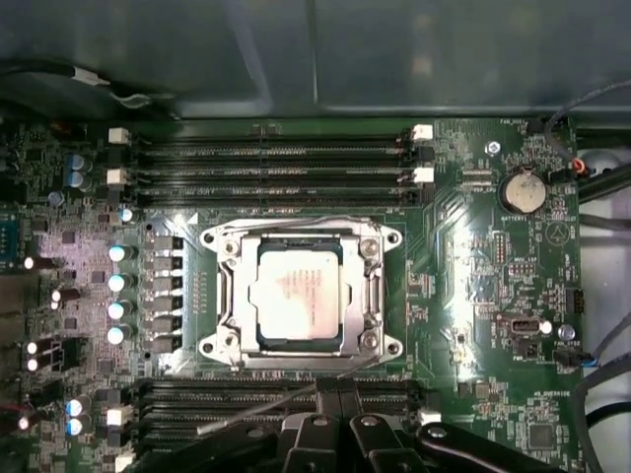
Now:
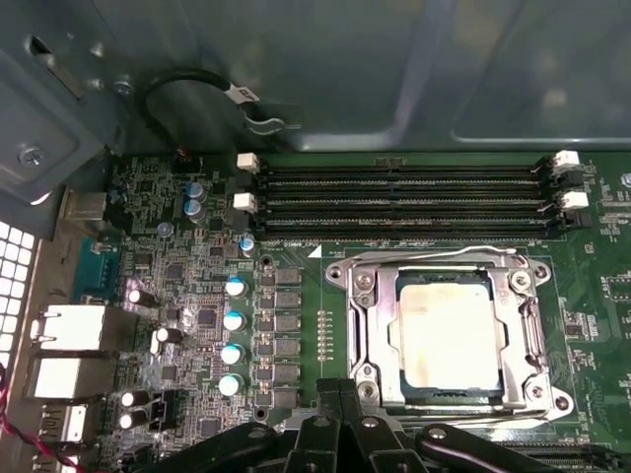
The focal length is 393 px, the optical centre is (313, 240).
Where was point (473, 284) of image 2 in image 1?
[326, 251]
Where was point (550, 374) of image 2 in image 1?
[388, 326]
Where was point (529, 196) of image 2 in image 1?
[392, 166]
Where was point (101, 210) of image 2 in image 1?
out of view
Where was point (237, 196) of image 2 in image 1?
[109, 172]
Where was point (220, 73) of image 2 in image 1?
[62, 59]
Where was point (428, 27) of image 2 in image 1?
[236, 27]
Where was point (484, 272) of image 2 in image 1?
[339, 239]
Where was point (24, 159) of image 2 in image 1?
out of view
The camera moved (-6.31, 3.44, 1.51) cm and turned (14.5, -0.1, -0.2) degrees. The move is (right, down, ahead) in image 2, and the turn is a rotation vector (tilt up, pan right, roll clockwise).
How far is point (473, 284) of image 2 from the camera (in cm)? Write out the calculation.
Match in image 1: (326, 251)
Lens distortion: small
Without the rotation = (326, 251) rotated by (-14.5, 0.1, 0.2) degrees = (327, 354)
Parallax in x = 327 - 473 = -146 px
Pixels from centre = 327 - 313 = 14 px
Depth = (focal length * move right - pixels from centre * move ahead) / parallax = (393 * (-6.31) - 14 * 1.51) / (-146) = (-2479.83 - 21.14) / (-146) = -2500.97 / (-146) = 17.1 cm
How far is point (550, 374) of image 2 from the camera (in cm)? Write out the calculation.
Match in image 1: (388, 326)
Lens distortion: small
Without the rotation = (388, 326) rotated by (-14.5, 0.1, 0.2) degrees = (395, 439)
Parallax in x = 395 - 550 = -155 px
Pixels from centre = 395 - 313 = 82 px
Depth = (focal length * move right - pixels from centre * move ahead) / parallax = (393 * (-6.31) - 82 * 1.51) / (-155) = (-2479.83 - 123.82) / (-155) = -2603.65 / (-155) = 16.8 cm
